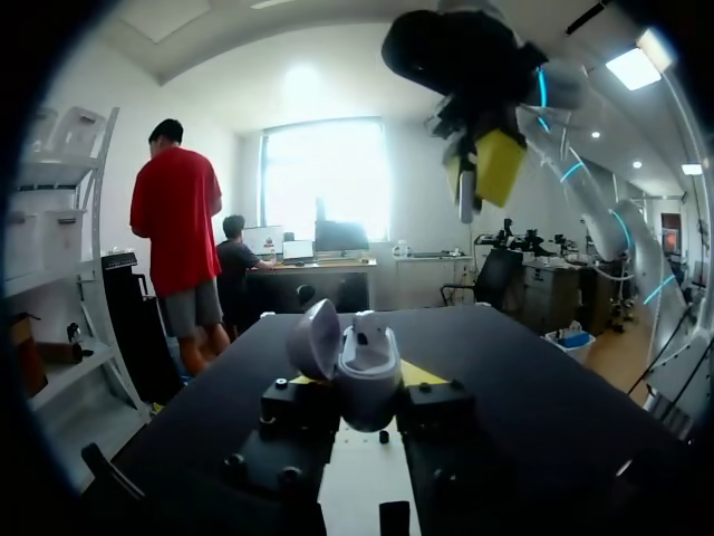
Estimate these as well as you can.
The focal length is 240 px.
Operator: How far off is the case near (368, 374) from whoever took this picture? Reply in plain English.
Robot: From where the picture was taken, the case near (368, 374) is about 0.08m away.
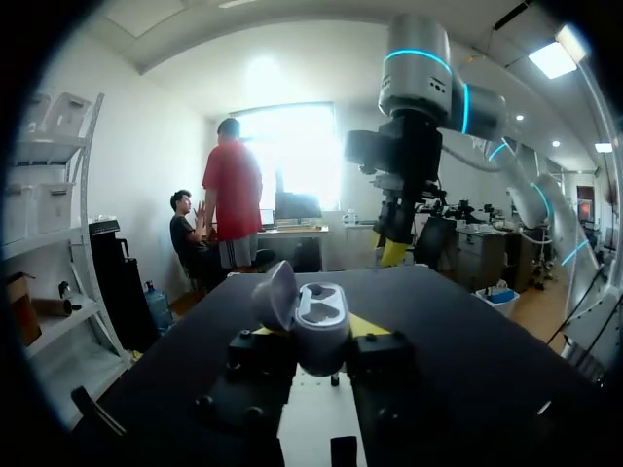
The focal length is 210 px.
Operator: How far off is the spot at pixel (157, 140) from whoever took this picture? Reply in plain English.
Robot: From where the picture was taken, the spot at pixel (157, 140) is about 1.54m away.
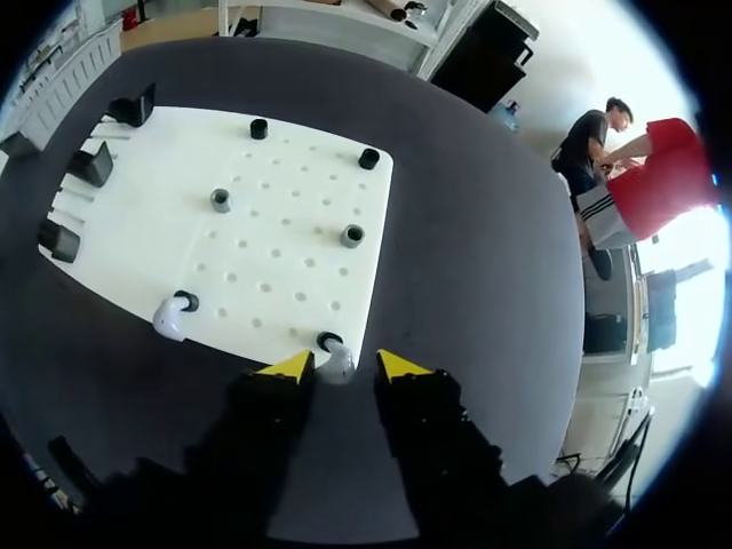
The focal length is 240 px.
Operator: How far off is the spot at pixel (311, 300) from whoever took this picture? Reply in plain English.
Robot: From where the picture was taken, the spot at pixel (311, 300) is about 0.13m away.
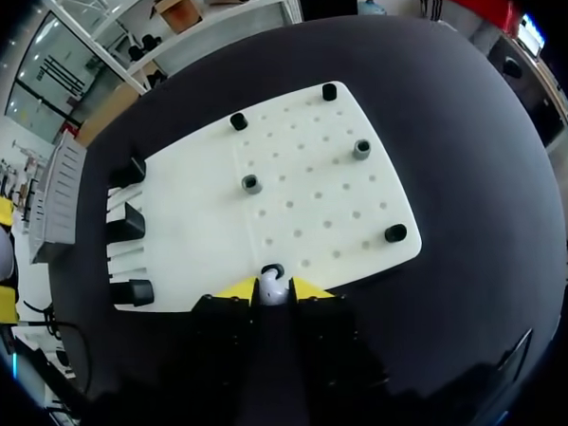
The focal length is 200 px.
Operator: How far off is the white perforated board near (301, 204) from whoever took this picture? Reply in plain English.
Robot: From where the picture was taken, the white perforated board near (301, 204) is about 0.13m away.
